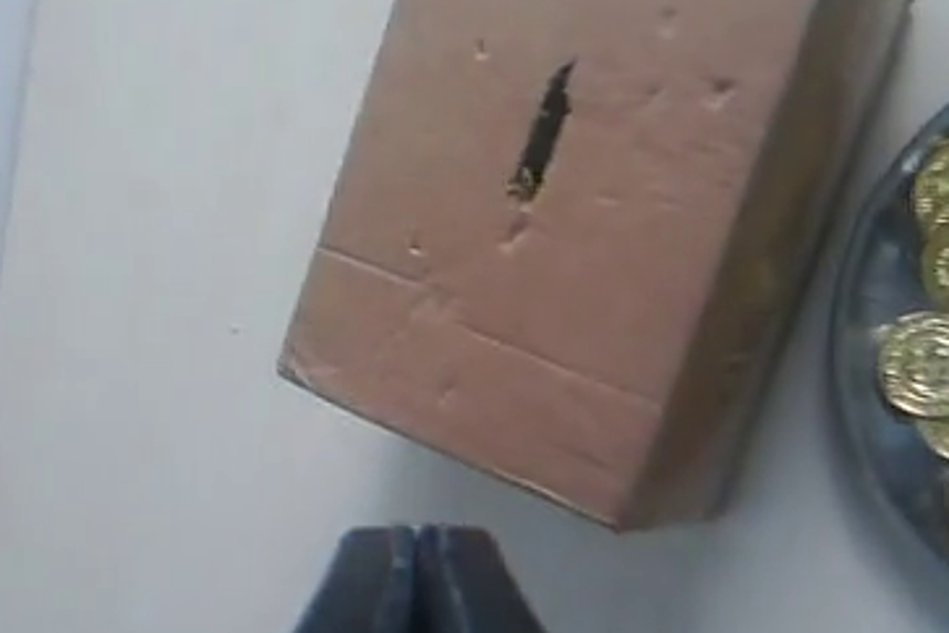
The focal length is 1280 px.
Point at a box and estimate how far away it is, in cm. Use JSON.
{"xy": [633, 61], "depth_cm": 37.8}
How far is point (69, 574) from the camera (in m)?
0.615
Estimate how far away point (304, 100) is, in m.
0.567
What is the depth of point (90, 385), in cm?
61.8
